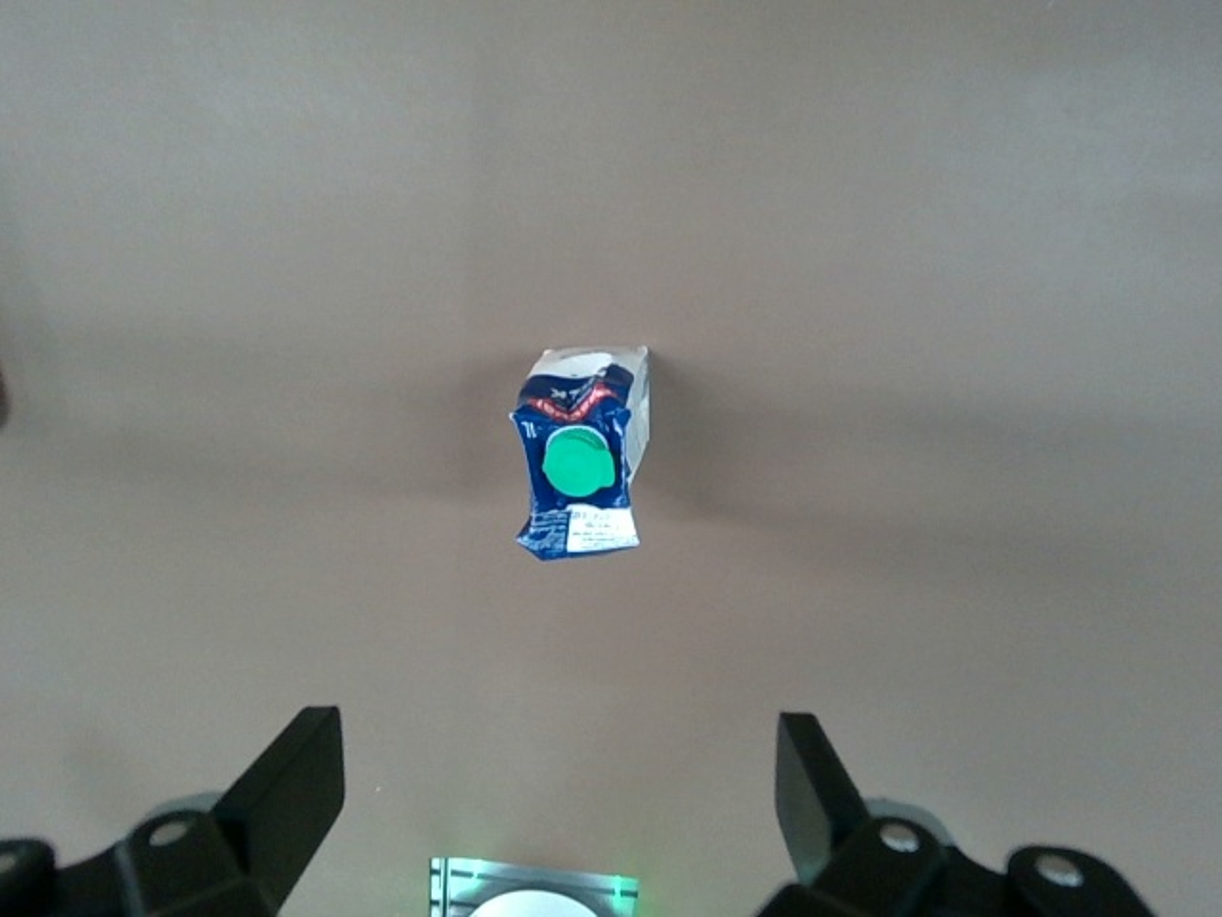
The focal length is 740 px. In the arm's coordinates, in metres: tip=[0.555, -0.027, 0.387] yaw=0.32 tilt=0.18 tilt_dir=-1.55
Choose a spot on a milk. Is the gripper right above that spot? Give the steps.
Milk: at (579, 478)
Going straight down, the gripper lands at: (609, 471)
Offset right in the image ~ -0.014 m
Offset up in the image ~ -0.005 m
Image right, in the arm's axes = (cos(yaw), sin(yaw)) = (cos(0.32), sin(0.32)) = (0.949, 0.315)
Image up, in the arm's axes = (-sin(yaw), cos(yaw)) = (-0.315, 0.949)
Move = offset right * image right + offset up * image up = -0.014 * (0.949, 0.315) + (-0.005) * (-0.315, 0.949) = (-0.012, -0.009) m
New position = tip + move = (0.555, -0.027) + (-0.012, -0.009) = (0.543, -0.036) m
Distance to move = sqrt((-0.012)**2 + (-0.009)**2) = 0.015 m
Lined up (within 0.02 m)? 0.015 < 0.02, so yes
